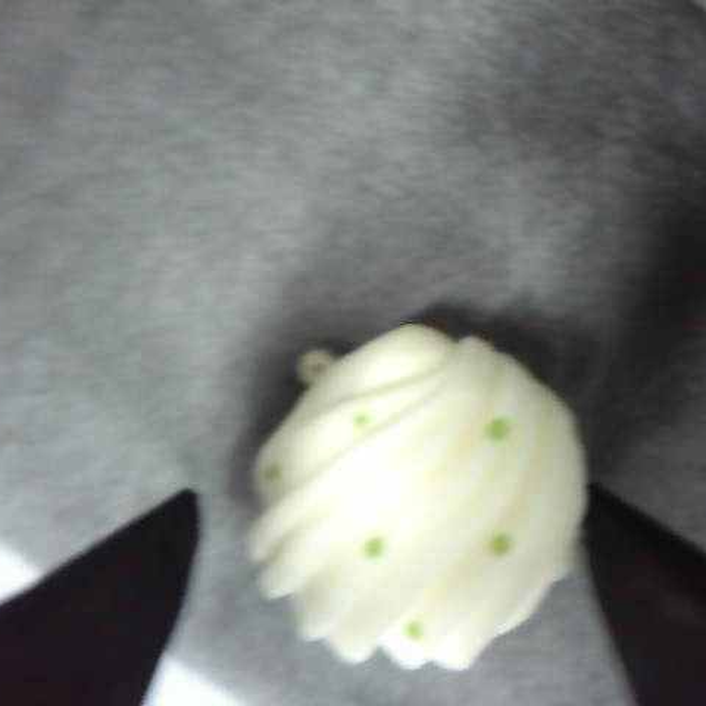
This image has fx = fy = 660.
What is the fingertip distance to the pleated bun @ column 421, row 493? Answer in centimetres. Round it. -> 3 centimetres
